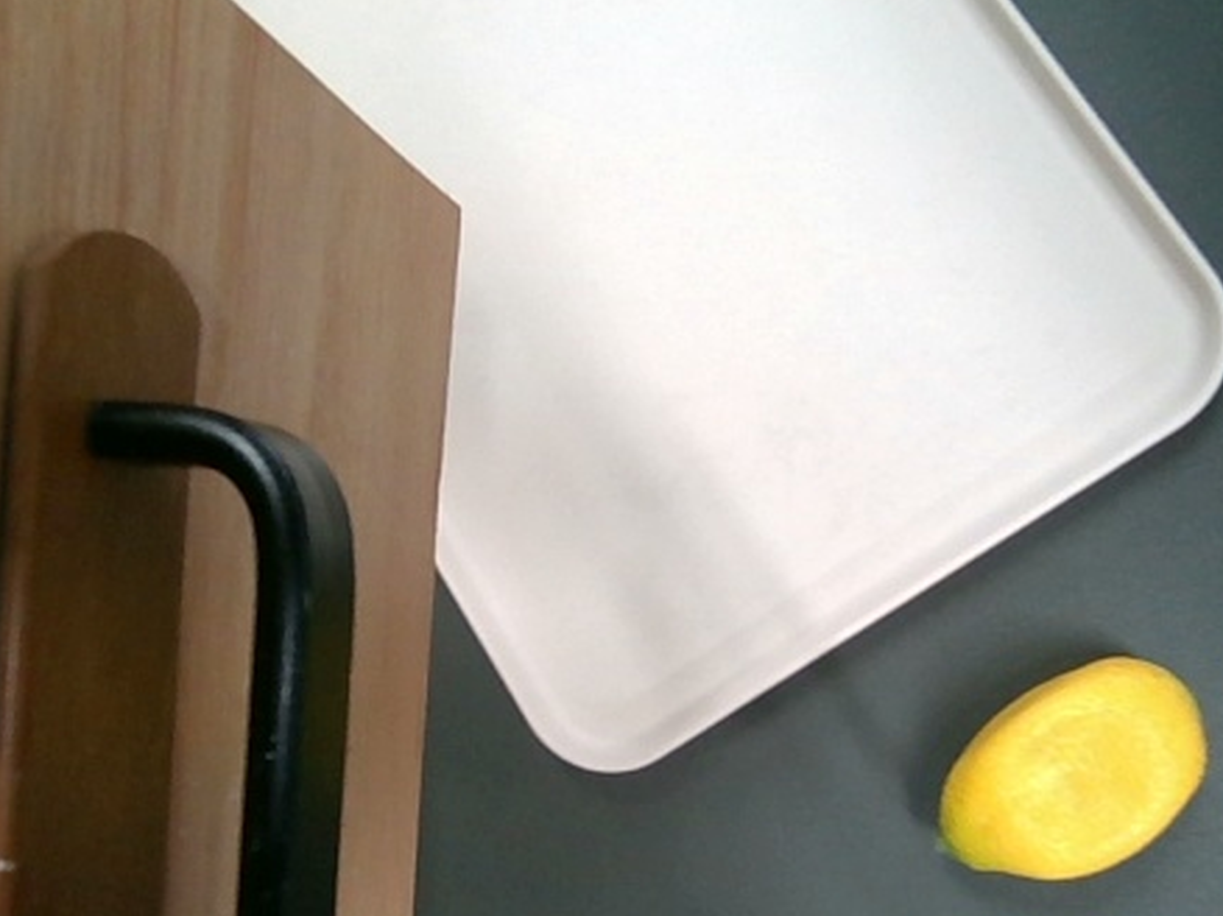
Q: How wide does the yellow lemon @ column 1070, row 783 measure? Tell me briefly.
A: I'd say 5.4 cm.
Q: What would the yellow lemon @ column 1070, row 783 measure tip to tip? Tell me briefly.
A: About 8.4 cm, I think.
Q: Need depth of the yellow lemon @ column 1070, row 783 from the camera. Tell me briefly.
A: Depth: 31.6 cm.
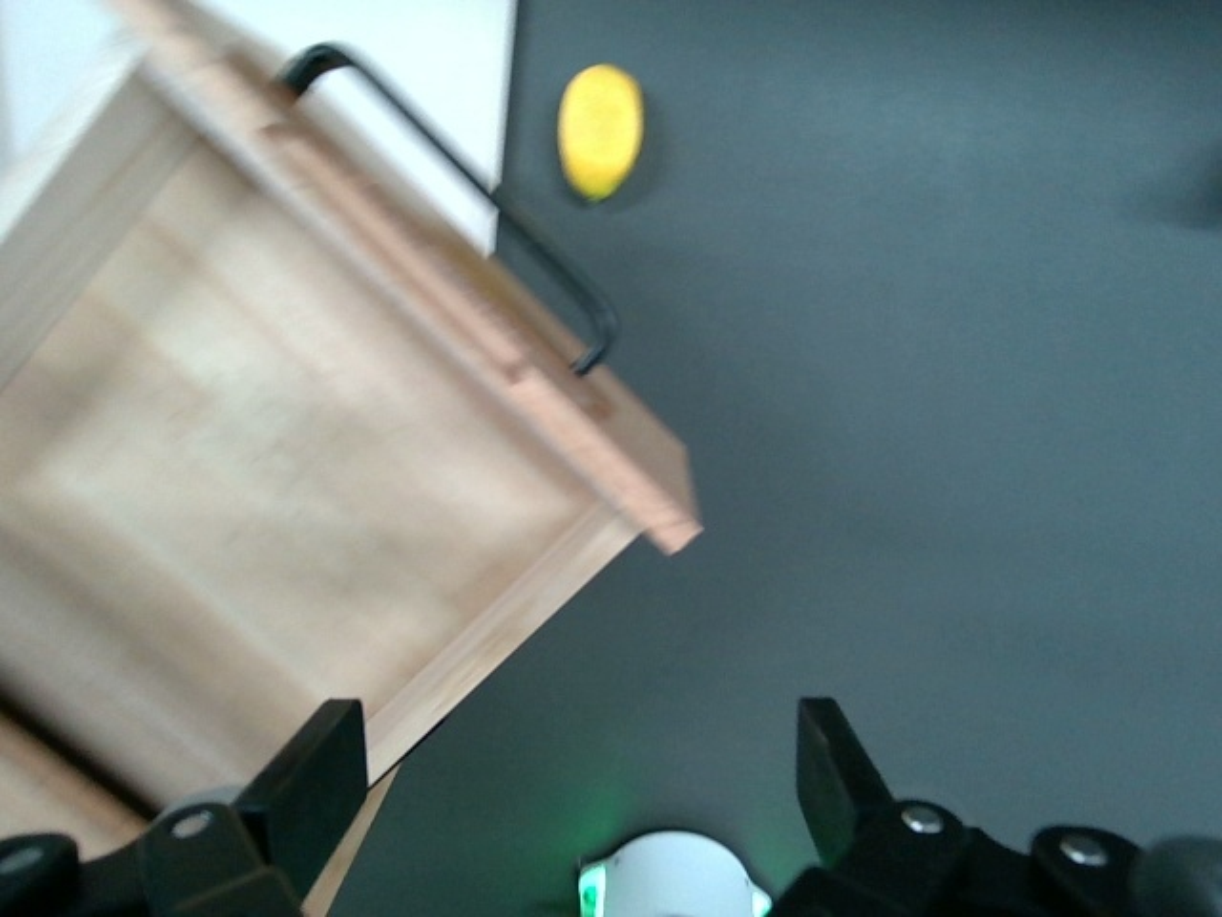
Q: Need depth of the thin black bar handle @ column 319, row 58 from the camera. Tell me briefly.
A: Depth: 29.7 cm.
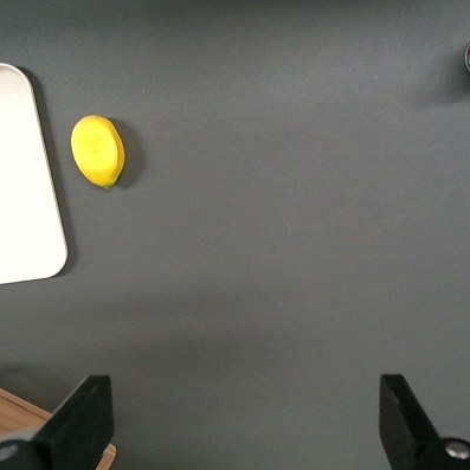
Q: Need depth of the yellow lemon @ column 96, row 142 from the camera. Tell me briefly.
A: Depth: 52.8 cm.
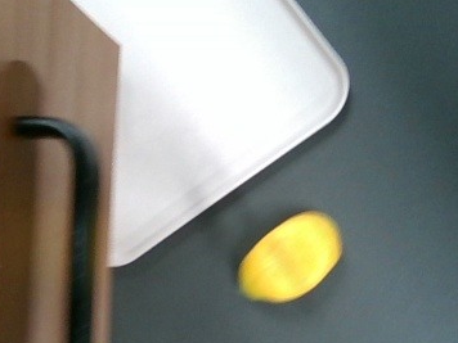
Q: Need depth of the yellow lemon @ column 291, row 260 from the camera. Tell me briefly.
A: Depth: 37.0 cm.
